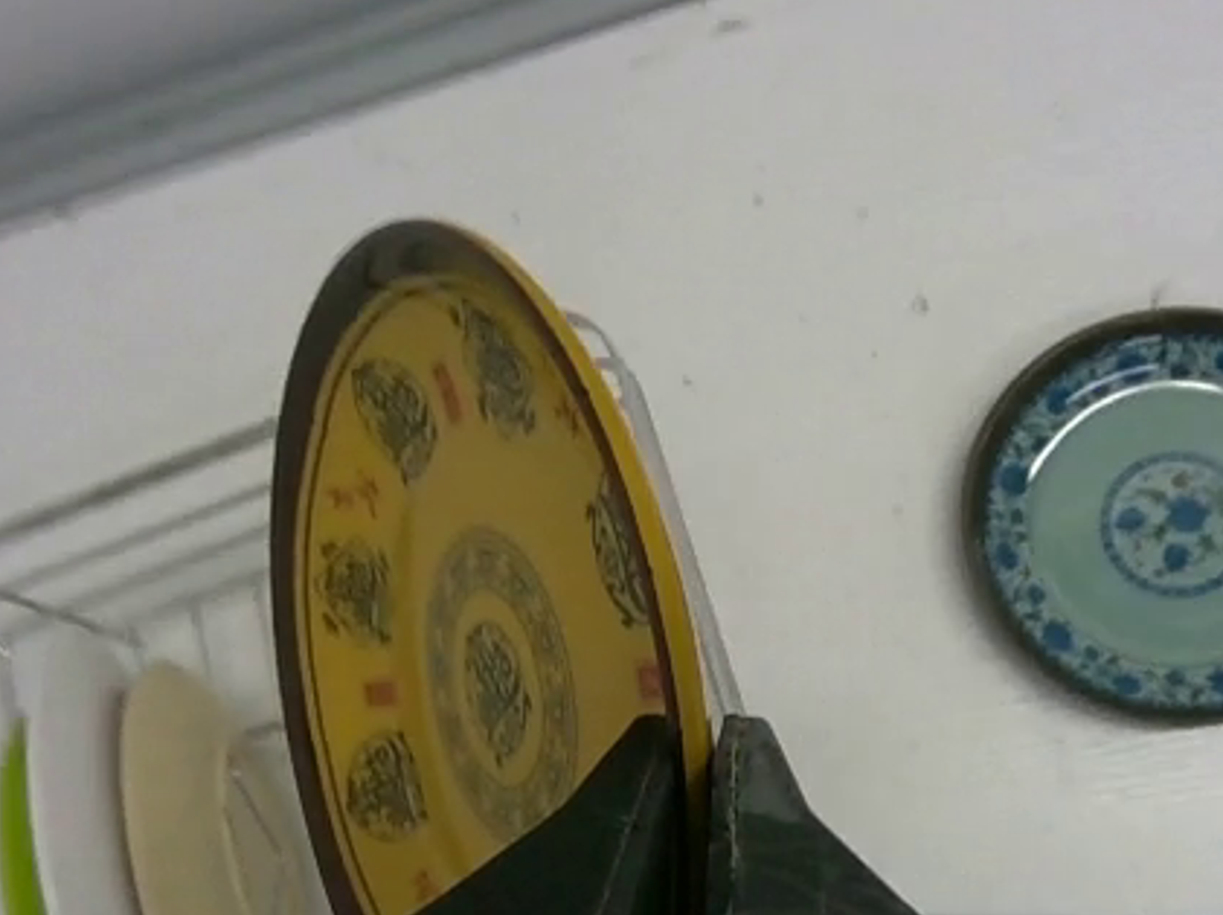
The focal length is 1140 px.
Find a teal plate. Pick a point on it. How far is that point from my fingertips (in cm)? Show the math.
Where the fingertips would meet: pixel (682, 720), depth ~ 14.9 cm
Teal plate: pixel (1189, 521), depth ~ 40.8 cm
Ahead = object depth - fingertip depth = 40.8 - 14.9 = 25.9 cm
Right of the fingertips ~ 17.2 cm
Down from the fingertips ~ -4.2 cm
Straight-line distance = sqrt(ahead**2 + right**2 + down**2) = sqrt(25.9**2 + 17.2**2 + (-4.2)**2) = 31.4 cm
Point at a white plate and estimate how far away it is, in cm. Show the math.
Position in the image: (79, 681)
Opposite edges: (31, 785), (118, 780)
Span in pixels = sqrt((118 - 31)**2 + (785 - 780)**2) = 87 px
Actual span ~ 2.6 cm
Distance = focal length * actual span / span in pixels = 1140 * 2.6 / 87 = 34.1 cm
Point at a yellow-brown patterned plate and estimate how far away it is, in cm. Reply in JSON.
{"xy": [474, 564], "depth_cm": 19.7}
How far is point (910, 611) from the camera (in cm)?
43.5
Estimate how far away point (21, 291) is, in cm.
54.6
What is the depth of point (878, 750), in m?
0.43
